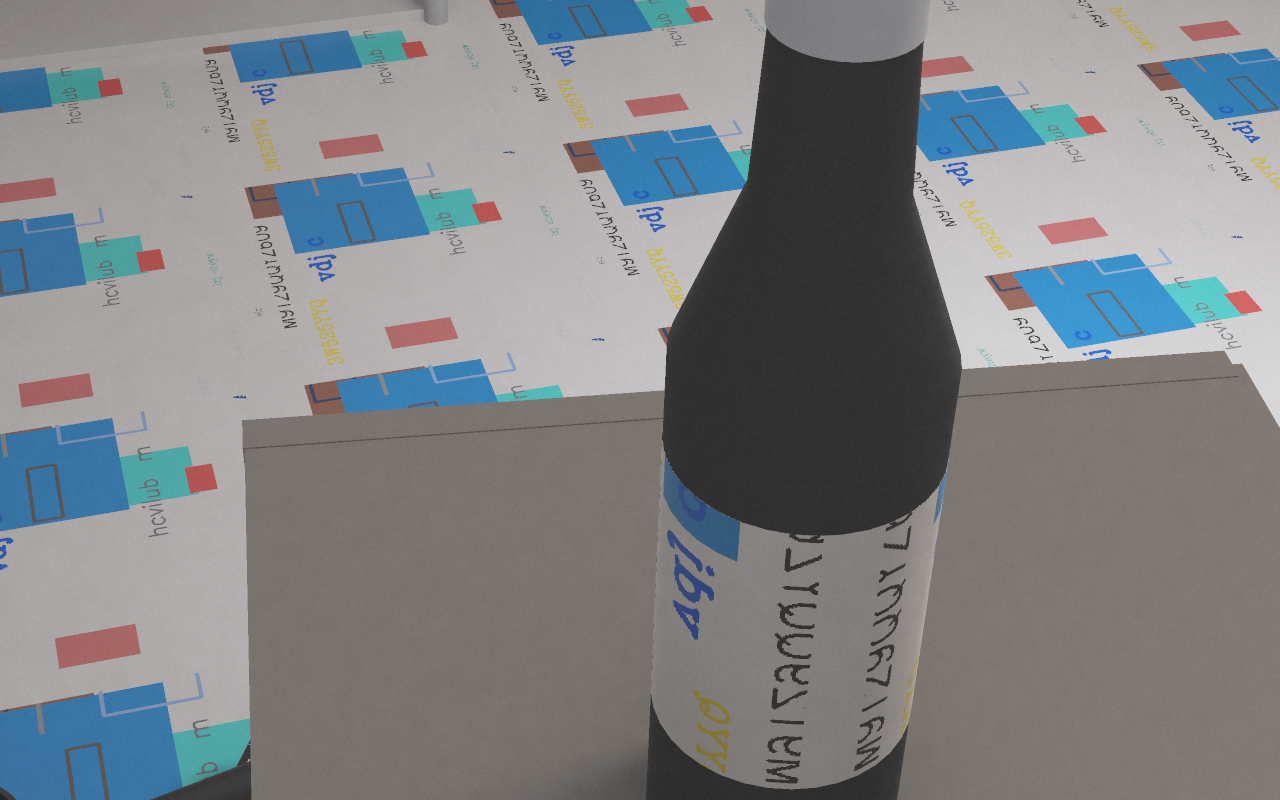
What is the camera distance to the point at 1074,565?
0.610 metres

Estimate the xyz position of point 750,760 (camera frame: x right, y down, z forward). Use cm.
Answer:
(2.4, 7.9, 48.8)

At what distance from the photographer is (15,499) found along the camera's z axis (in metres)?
1.473

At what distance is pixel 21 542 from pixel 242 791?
0.375m

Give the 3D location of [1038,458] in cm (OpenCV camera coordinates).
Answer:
(11.5, 1.7, 64.6)

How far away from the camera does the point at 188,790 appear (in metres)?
1.140

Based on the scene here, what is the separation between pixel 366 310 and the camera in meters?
1.647

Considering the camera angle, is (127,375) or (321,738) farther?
(127,375)

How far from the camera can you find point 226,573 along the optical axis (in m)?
1.424

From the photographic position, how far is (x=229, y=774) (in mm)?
1144

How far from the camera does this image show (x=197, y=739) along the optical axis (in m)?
1.313

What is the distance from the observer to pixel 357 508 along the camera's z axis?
2.035ft

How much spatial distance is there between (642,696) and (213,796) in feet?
2.044

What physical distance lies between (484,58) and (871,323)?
5.084 ft

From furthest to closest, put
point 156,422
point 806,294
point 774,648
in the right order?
point 156,422
point 774,648
point 806,294

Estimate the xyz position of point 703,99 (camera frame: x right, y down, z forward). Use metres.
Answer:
(0.054, -0.255, 1.895)

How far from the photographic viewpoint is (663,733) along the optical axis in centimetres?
50.6

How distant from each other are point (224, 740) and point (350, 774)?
795 mm

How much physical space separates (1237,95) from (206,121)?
0.876 meters

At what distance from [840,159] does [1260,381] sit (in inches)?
50.09

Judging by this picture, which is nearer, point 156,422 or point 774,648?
point 774,648

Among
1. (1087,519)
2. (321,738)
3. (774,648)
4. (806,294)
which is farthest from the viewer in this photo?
(1087,519)
